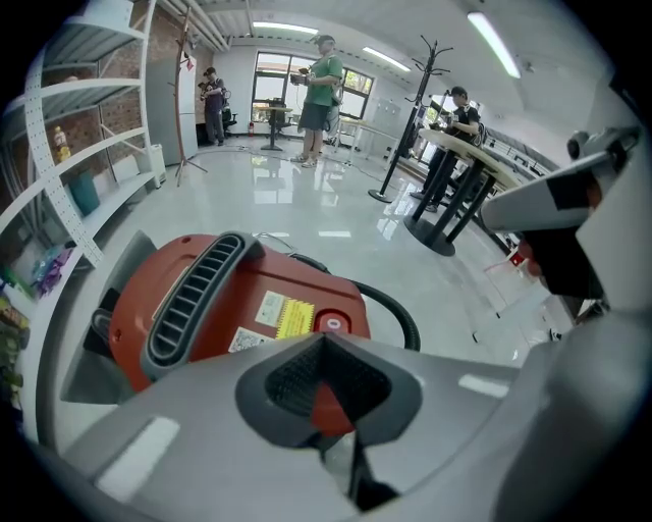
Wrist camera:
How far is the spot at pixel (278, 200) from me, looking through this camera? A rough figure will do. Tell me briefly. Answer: Relative to the camera, the spot at pixel (278, 200) sits at a depth of 4 feet.
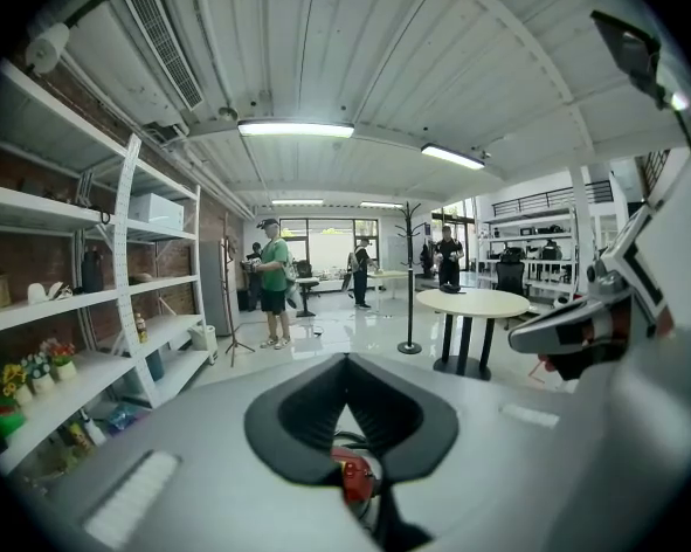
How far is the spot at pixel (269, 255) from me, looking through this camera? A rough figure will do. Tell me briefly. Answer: Relative to the camera, the spot at pixel (269, 255) sits at a depth of 7 feet.
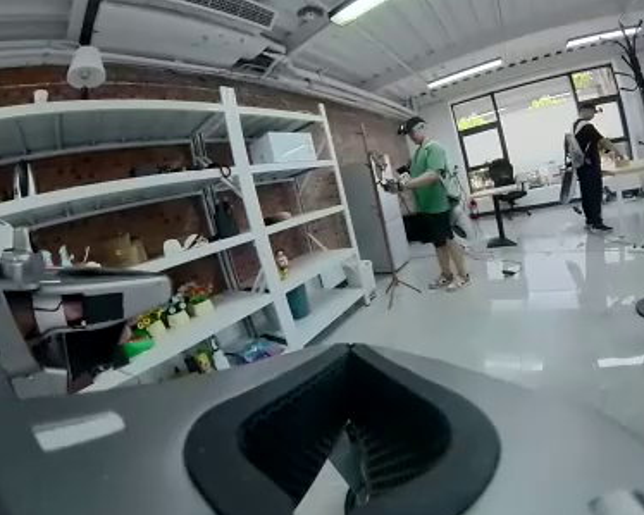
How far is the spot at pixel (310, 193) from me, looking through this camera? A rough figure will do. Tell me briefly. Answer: Relative to the camera, the spot at pixel (310, 193) sits at a depth of 10 feet.
